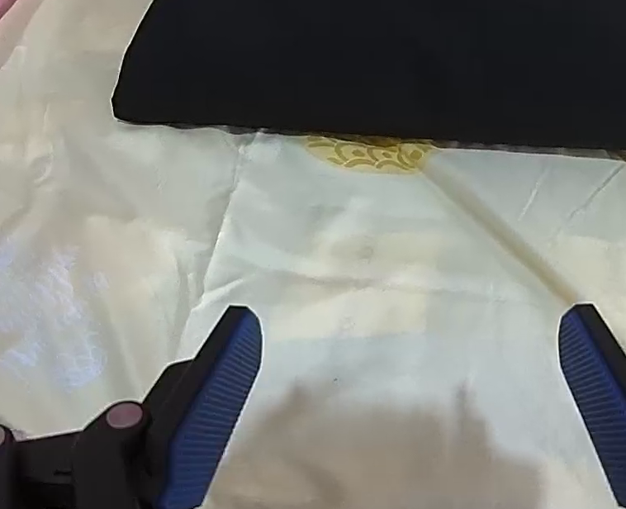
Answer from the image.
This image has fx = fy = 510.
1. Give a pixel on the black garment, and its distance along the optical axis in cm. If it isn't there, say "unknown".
[448, 23], 35.2cm
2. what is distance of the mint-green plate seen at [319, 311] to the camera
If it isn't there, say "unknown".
unknown
